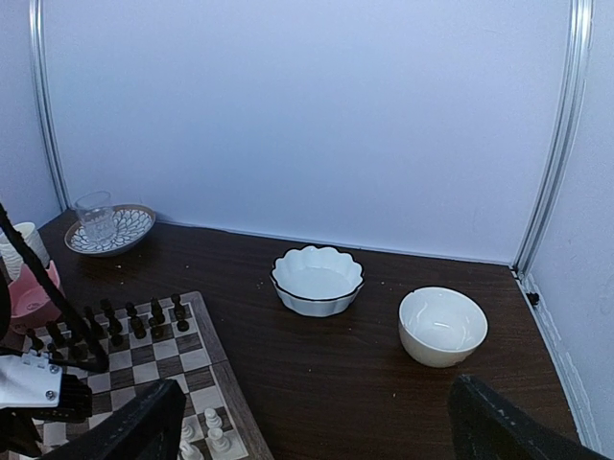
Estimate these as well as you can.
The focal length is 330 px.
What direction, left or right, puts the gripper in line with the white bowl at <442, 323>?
right
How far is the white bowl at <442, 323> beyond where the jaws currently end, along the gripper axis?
26.0 cm
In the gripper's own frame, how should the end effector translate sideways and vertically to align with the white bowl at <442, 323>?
right 17.7 cm and down 19.8 cm
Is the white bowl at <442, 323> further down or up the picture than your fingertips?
up
